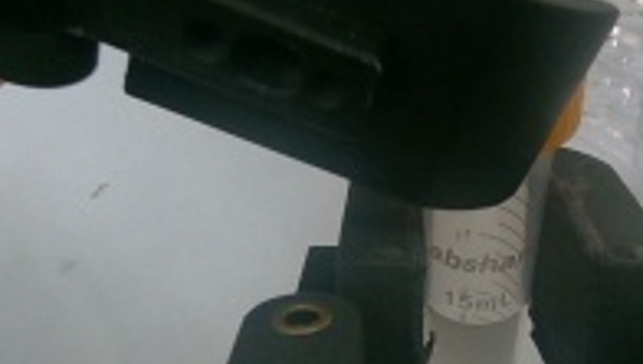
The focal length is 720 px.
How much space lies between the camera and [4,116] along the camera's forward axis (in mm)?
359

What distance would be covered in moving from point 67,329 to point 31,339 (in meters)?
0.01

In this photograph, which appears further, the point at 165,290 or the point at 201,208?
the point at 201,208

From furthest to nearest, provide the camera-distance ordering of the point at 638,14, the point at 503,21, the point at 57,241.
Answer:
the point at 57,241 → the point at 638,14 → the point at 503,21

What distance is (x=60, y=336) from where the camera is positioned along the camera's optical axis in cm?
25.4

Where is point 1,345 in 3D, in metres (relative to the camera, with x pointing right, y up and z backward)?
(-0.106, -0.056, -0.254)

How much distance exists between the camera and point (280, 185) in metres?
0.29

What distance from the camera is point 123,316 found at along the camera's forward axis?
10.07 inches

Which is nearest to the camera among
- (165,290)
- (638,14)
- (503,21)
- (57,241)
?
(503,21)

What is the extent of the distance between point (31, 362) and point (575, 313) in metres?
0.21

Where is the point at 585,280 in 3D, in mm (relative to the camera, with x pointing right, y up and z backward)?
(29, -11, -75)

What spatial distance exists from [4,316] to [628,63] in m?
0.23

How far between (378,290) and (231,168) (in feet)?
0.78

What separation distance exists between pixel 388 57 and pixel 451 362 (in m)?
0.06

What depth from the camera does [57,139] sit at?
339 millimetres

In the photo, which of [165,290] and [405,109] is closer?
[405,109]

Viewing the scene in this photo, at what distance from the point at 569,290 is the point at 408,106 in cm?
3.3

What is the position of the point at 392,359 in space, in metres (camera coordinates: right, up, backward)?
(0.008, -0.019, -0.077)

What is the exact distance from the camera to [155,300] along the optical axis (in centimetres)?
25.9

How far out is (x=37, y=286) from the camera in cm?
27.3

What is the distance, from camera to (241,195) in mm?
294

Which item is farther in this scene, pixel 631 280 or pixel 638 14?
pixel 638 14

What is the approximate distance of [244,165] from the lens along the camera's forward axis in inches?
12.13
